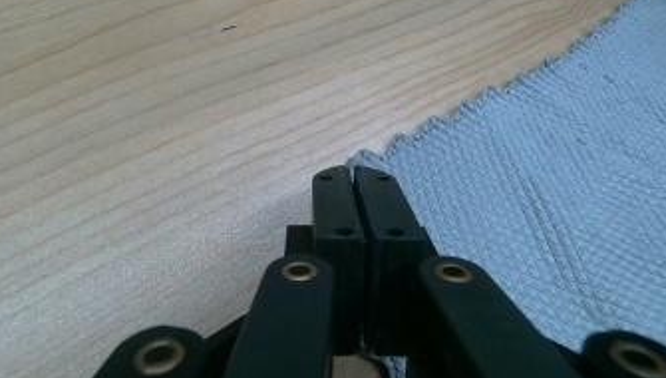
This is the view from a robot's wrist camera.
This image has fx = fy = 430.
shallower of the cloth @ <583, 158> and the point at <605, 355>: the point at <605, 355>
point-to-point distance the point at <605, 355>–the cloth @ <583, 158>: 10.2 centimetres
Euclidean the point at <402, 225>–the point at <267, 124>: 6.4 centimetres
